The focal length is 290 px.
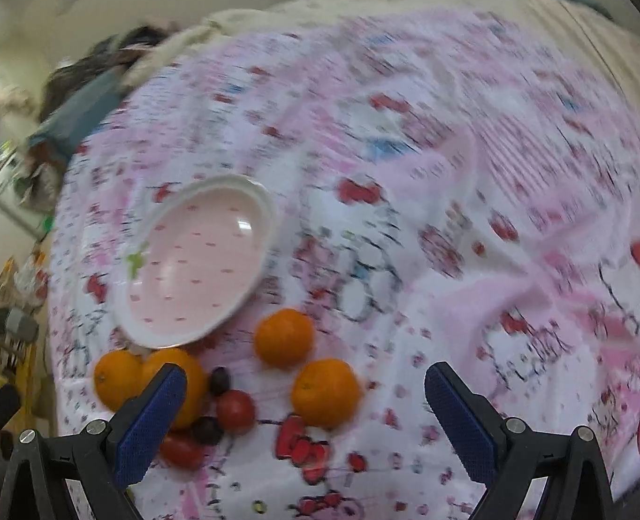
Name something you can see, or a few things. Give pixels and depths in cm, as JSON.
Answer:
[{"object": "tangerine", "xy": [326, 393], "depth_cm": 15.3}, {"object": "plate", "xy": [196, 264], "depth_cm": 28.1}]

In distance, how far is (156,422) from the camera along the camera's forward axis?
0.073 m

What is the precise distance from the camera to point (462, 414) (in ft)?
0.235

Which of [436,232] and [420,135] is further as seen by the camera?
[420,135]

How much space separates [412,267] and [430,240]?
33 mm

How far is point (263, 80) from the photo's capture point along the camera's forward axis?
460mm

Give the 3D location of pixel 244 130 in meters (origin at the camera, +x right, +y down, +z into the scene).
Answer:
(-0.105, -0.188, 0.378)

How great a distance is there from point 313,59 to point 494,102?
318 millimetres

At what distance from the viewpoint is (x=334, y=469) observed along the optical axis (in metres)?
0.134

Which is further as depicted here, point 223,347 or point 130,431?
point 223,347

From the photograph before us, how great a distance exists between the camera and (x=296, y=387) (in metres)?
0.165

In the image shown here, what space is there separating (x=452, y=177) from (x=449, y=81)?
0.541 ft

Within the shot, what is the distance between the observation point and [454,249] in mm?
216

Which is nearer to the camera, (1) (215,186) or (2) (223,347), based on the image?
(2) (223,347)

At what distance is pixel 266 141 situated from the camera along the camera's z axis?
34.4 centimetres

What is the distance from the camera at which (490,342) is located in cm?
16.4

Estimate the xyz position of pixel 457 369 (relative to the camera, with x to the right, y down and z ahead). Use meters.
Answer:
(0.088, 0.067, 0.159)

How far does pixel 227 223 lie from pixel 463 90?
12.57 inches
